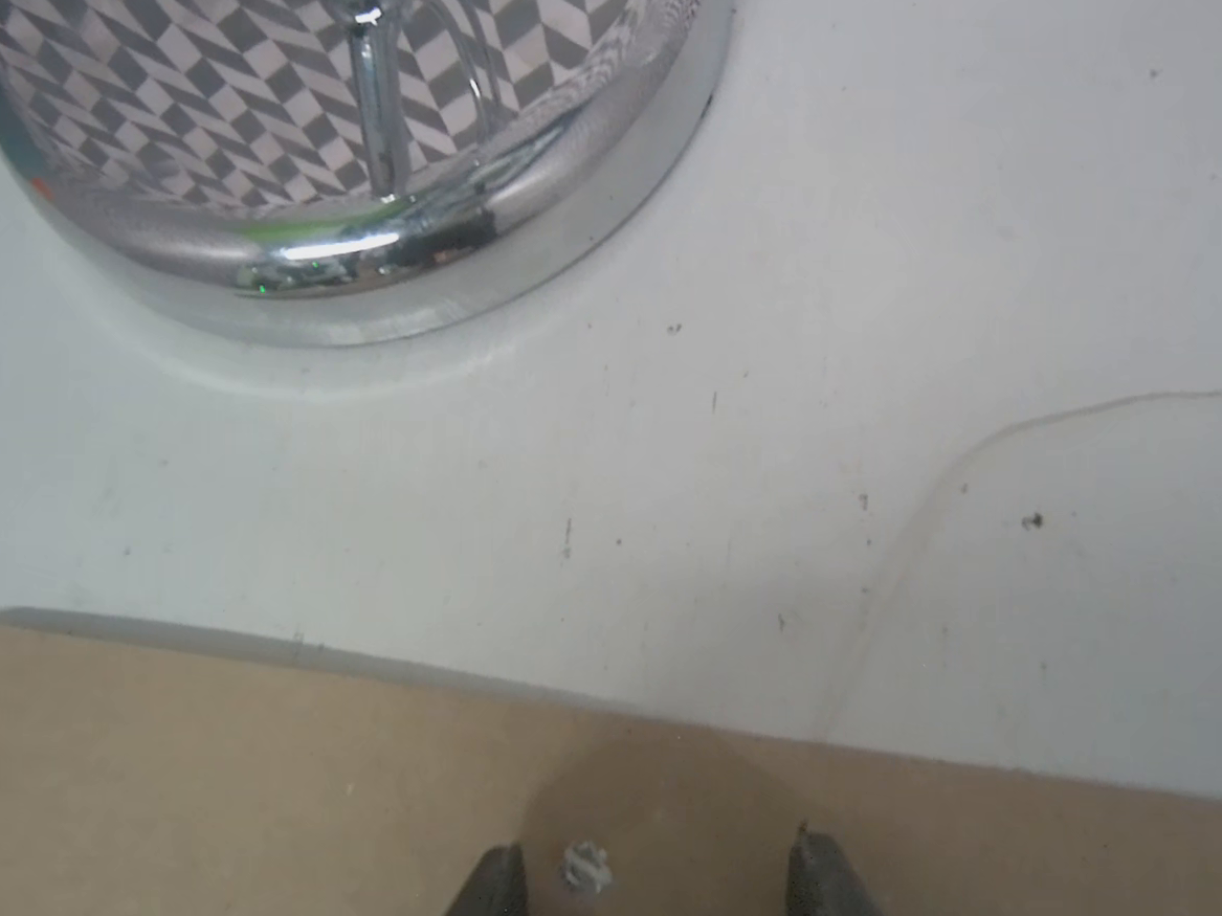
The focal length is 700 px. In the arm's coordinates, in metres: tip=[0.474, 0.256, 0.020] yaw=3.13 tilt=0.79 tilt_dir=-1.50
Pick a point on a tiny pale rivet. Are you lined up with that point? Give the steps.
Tiny pale rivet: pixel (584, 869)
Spot straight below the gripper: (637, 862)
Gap right in the image ≈ -0.007 m
Gap up in the image ≈ 0.000 m
Image right, in the arm's axes = (cos(yaw), sin(yaw)) = (cos(3.13), sin(3.13)) = (-1.000, 0.012)
Image up, in the arm's axes = (-sin(yaw), cos(yaw)) = (-0.012, -1.000)
Move = gap right * image right + gap up * image up = -0.007 * (-1.000, 0.012) + 0.000 * (-0.012, -1.000) = (0.007, 0.000) m
Target = tip + move = (0.474, 0.256) + (0.007, 0.000) = (0.481, 0.256) m
Length of the move = sqrt(0.007^2 + 0.000^2) = 0.007 m
Lined up (within 0.02 m)? 0.007 < 0.02, so yes
